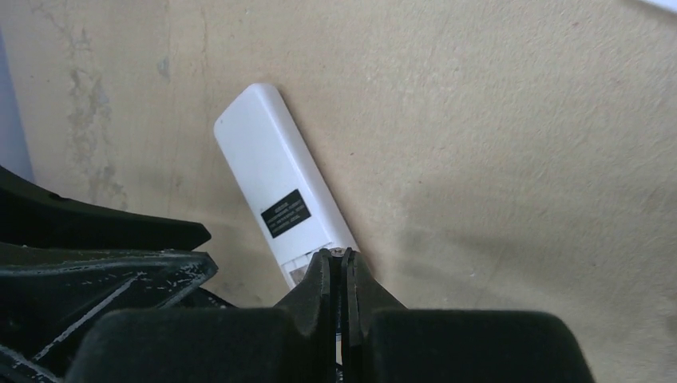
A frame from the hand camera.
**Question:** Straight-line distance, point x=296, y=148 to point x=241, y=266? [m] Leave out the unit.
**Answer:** 0.120

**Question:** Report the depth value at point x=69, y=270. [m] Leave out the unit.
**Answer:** 0.147

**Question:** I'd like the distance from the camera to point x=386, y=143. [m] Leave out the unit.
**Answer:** 0.175

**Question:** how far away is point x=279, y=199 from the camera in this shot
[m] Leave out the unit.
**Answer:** 0.199

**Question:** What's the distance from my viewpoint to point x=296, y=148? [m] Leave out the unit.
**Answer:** 0.189

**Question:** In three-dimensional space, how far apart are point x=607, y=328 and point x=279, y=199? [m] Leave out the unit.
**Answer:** 0.165

